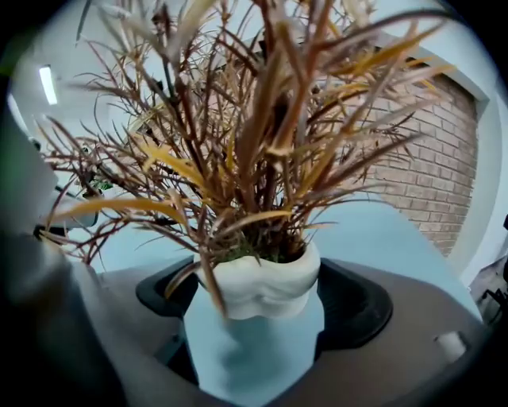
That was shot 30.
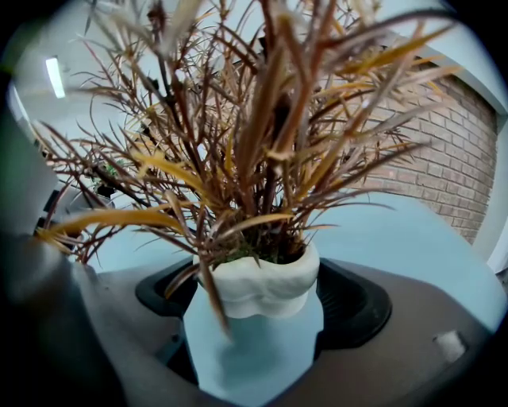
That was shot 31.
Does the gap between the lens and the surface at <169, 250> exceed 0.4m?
No.
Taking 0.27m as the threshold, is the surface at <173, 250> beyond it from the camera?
No.
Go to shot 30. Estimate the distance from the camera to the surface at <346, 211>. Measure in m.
The depth is 0.262m.
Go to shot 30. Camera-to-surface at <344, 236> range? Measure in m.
0.180m or so.
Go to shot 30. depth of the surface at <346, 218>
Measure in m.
I'd say 0.229m.
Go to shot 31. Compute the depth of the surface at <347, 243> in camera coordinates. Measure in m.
Roughly 0.167m.
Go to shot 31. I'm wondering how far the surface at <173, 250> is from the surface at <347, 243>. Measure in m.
Roughly 0.300m.
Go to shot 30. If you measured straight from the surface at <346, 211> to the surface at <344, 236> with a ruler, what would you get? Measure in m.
I'd say 0.115m.
